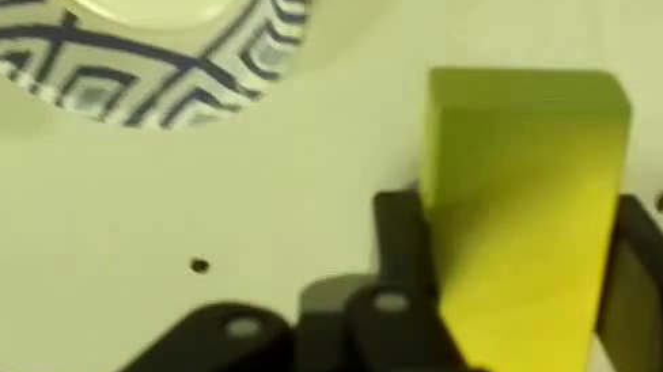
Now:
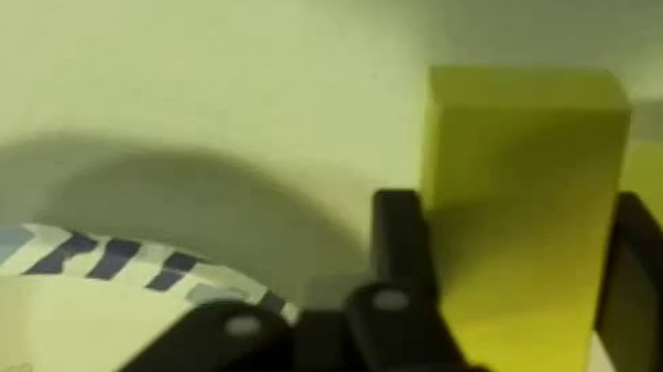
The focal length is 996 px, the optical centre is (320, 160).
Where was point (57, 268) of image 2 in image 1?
out of view
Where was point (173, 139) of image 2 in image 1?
out of view
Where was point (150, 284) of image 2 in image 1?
out of view
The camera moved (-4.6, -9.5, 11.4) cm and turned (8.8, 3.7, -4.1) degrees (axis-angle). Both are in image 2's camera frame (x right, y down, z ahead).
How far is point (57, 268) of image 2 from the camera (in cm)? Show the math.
Same point in image 1: out of view, so can't triangulate
Estimated depth ≈ 21.9 cm
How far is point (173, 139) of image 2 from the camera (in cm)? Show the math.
Same point in image 1: out of view, so can't triangulate
Estimated depth ≈ 24.0 cm
